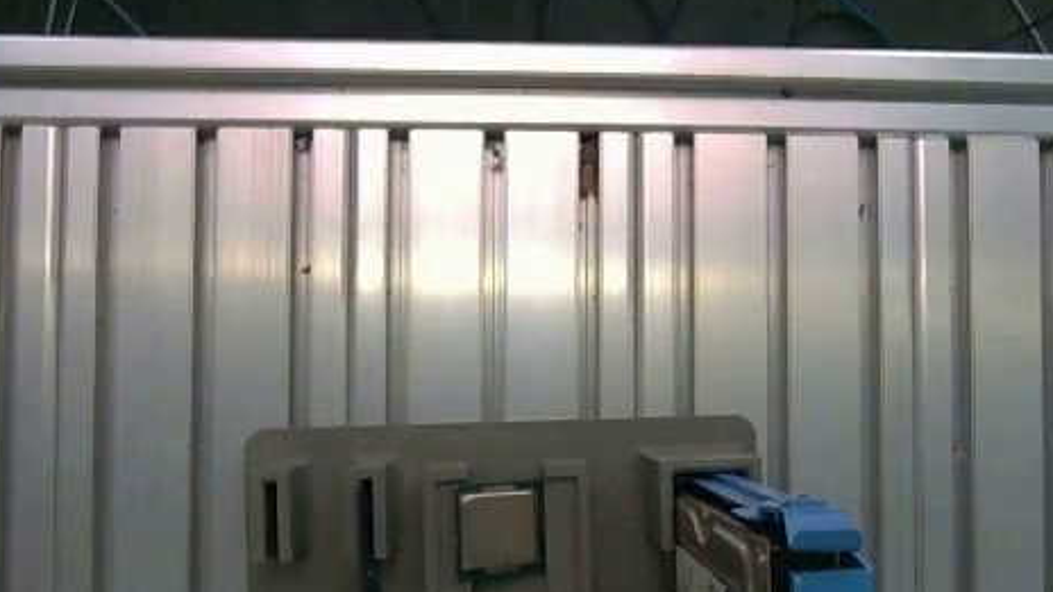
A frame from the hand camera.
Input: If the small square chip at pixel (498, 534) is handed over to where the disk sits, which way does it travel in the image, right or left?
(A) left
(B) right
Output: B
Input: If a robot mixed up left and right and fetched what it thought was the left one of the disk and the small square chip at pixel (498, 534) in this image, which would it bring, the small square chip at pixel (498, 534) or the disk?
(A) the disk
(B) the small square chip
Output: A
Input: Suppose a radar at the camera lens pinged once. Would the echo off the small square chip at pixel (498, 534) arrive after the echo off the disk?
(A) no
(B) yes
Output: B
